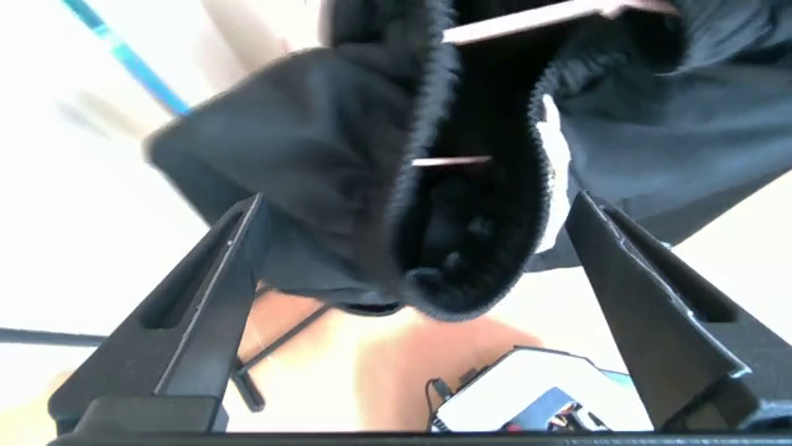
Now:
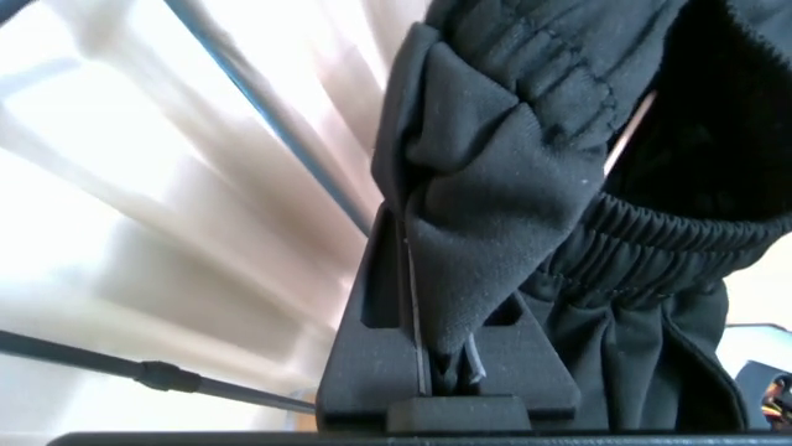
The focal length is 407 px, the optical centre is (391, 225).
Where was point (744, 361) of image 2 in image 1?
[551, 390]
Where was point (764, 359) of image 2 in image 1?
[564, 388]
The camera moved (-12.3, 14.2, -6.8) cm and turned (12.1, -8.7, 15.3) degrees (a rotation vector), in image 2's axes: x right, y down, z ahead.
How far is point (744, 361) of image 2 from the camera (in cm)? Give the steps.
Same point in image 1: (551, 390)
Lens distortion: small
Without the rotation = (551, 390) rotated by (-12.1, 8.7, -15.3) degrees = (711, 451)
Parallax in y = 451 − 361 = 90 px
Pixels from centre = 451 − 225 = 226 px
Depth = (focal length × move down − pixels from centre × move ahead) / parallax = (407 × 14.2 − 226 × (-6.8)) / 90 = (5779.4 − (-1536.8)) / 90 = 7316.2 / 90 = 81.3 cm
